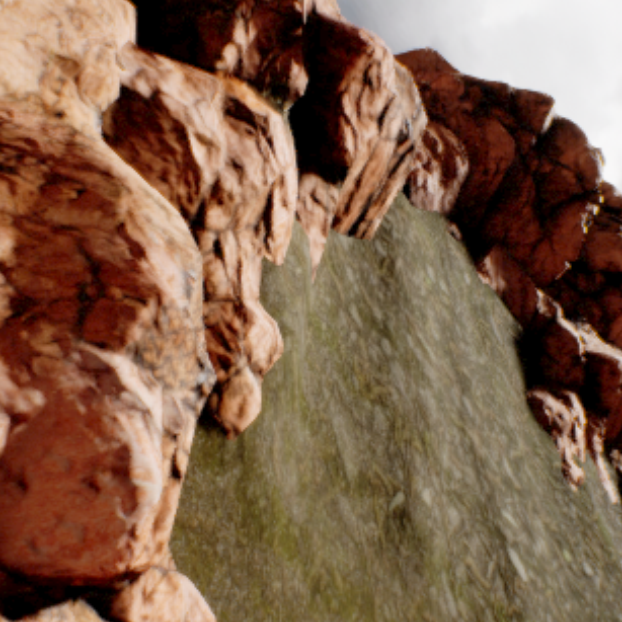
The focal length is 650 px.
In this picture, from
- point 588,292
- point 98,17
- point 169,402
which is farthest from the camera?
point 588,292

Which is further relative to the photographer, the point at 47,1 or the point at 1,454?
the point at 47,1

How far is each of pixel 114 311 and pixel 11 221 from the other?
184 centimetres

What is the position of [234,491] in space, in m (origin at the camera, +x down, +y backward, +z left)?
(3.93, -14.03, 1.64)

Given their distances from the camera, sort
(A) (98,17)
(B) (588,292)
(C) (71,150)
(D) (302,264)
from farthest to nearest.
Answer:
(B) (588,292), (D) (302,264), (A) (98,17), (C) (71,150)

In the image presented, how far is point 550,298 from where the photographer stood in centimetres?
4476

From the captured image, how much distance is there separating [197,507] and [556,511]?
25941 mm

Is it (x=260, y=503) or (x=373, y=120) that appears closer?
(x=260, y=503)

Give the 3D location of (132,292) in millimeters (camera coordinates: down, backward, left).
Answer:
(-240, -9086, 2448)

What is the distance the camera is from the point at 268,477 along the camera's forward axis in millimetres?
15167

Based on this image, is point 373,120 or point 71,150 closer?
point 71,150

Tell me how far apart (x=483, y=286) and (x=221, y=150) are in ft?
91.4

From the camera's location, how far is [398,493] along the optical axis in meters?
20.8

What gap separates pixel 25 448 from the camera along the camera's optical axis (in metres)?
7.76

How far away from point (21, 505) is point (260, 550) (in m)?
7.79

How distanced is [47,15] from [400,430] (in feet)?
53.1

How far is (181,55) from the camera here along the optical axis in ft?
58.8

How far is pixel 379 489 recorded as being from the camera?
66.1 ft

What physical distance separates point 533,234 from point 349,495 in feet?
100

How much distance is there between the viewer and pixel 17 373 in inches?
314

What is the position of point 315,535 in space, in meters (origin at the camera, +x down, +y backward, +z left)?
(5.75, -16.37, -0.14)

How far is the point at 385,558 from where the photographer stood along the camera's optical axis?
19000 mm

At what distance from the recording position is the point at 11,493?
7.53 meters
